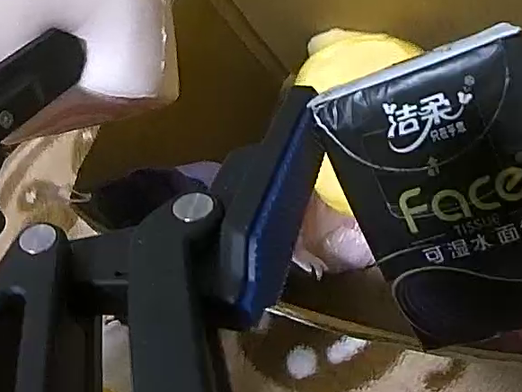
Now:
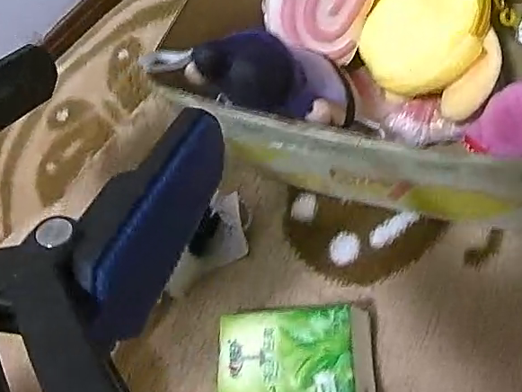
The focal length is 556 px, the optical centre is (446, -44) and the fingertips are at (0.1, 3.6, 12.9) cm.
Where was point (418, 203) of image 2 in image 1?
[371, 325]
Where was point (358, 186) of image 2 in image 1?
[305, 309]
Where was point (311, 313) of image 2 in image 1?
out of view
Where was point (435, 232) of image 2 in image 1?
[394, 353]
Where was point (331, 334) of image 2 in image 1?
out of view
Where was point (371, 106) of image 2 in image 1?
[314, 222]
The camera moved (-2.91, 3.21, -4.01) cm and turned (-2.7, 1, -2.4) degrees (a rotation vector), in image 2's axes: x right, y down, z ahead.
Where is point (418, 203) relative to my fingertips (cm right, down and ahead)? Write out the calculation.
Match in image 1: (371, 325)
Lens distortion: too large to triangulate
Estimated depth ≈ 24.1 cm
Right of the camera ≈ -1.3 cm
Down from the camera ≈ 11.5 cm
From the fingertips = (right, down, depth) - fingertips = (-1.3, 11.5, 24.1) - (0.1, 3.6, 12.9) = (-1.4, 7.9, 11.2) cm
Between the fingers? no
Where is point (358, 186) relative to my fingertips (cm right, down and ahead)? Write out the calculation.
Match in image 1: (305, 309)
Lens distortion: too large to triangulate
Estimated depth ≈ 23.9 cm
Right of the camera ≈ -4.1 cm
Down from the camera ≈ 10.6 cm
From the fingertips = (right, down, depth) - fingertips = (-4.1, 10.6, 23.9) - (0.1, 3.6, 12.9) = (-4.2, 7.0, 11.0) cm
Between the fingers? no
